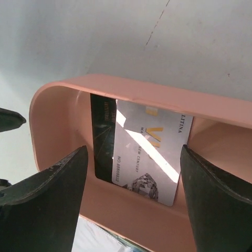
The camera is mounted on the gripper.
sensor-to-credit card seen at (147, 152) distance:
167 mm
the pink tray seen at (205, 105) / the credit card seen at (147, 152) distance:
69 mm
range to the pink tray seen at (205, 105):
109 mm
